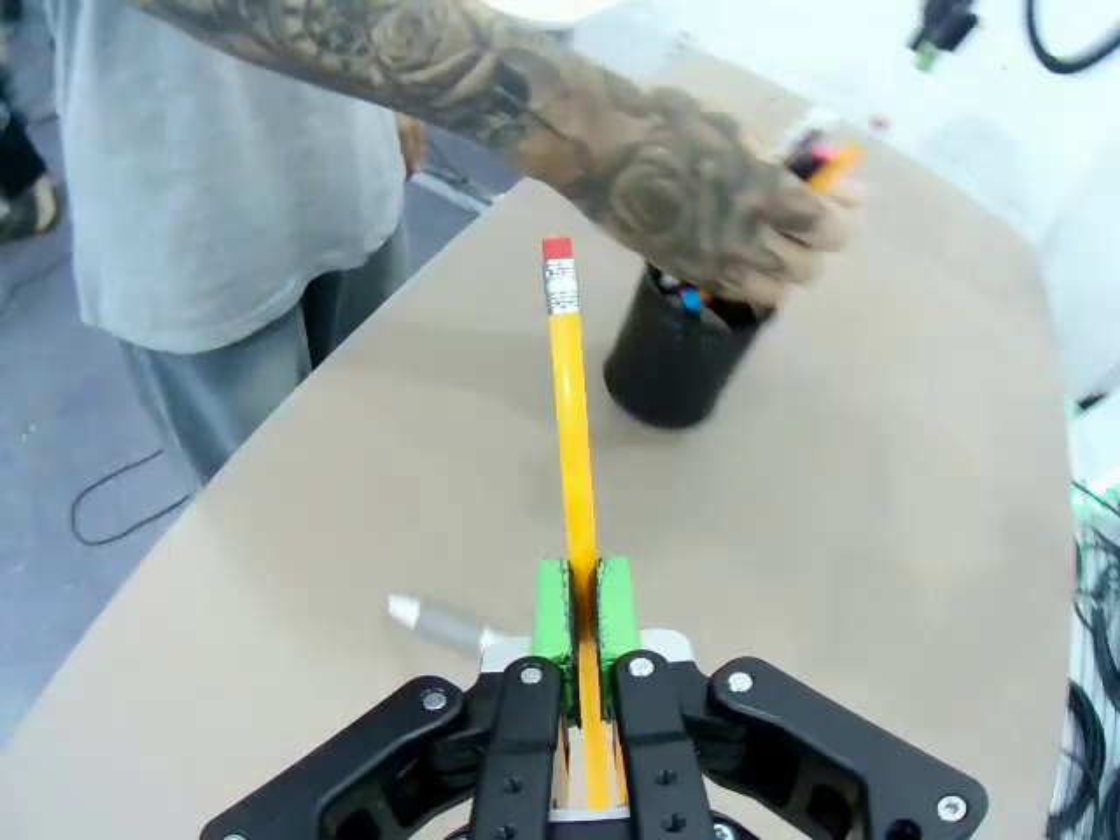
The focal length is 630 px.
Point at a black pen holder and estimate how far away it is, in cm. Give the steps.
Position in the image: (674, 359)
Opposite edges: (620, 329), (731, 377)
Span in the image = √((731 - 620)² + (377 - 329)²) = 121 px
Physical span ≈ 7.2 cm
Distance = focal length × physical span / span in the image = 630 × 7.2 / 121 = 37.5 cm
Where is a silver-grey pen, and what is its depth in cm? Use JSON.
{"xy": [438, 623], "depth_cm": 29.9}
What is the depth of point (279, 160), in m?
0.392
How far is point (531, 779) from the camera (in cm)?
8.1
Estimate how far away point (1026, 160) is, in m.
1.307
